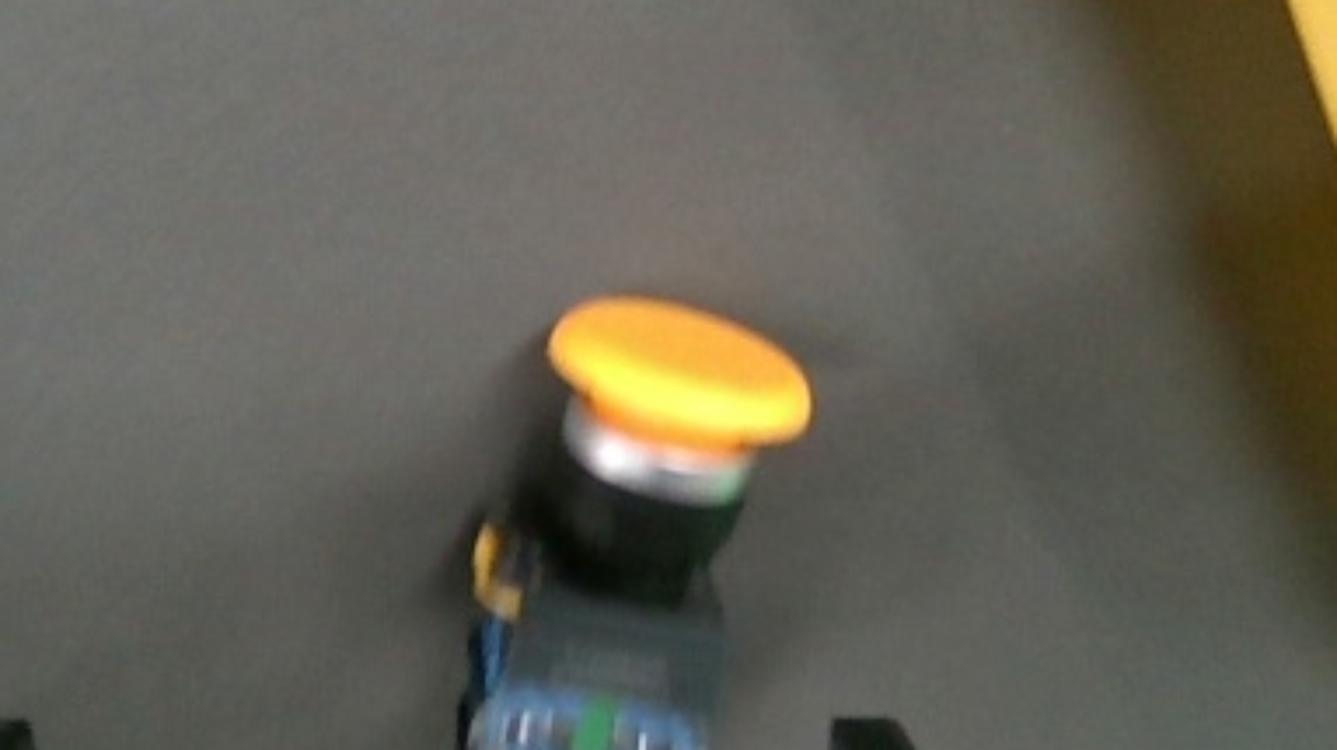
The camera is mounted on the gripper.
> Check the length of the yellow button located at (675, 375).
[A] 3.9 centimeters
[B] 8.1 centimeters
[A]
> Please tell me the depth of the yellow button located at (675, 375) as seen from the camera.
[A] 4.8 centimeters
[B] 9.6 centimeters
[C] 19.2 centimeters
[C]
